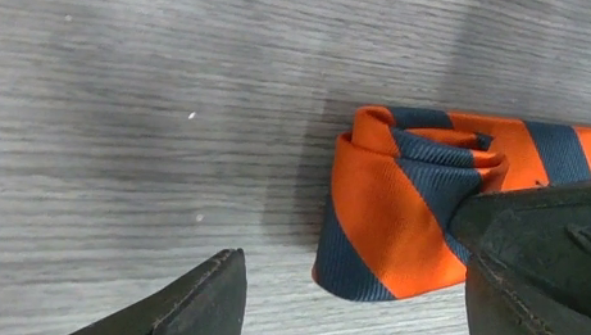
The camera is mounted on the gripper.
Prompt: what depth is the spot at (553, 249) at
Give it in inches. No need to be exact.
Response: 5

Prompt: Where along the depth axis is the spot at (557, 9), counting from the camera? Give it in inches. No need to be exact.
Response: 7

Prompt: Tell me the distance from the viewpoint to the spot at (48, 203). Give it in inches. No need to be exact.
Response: 6

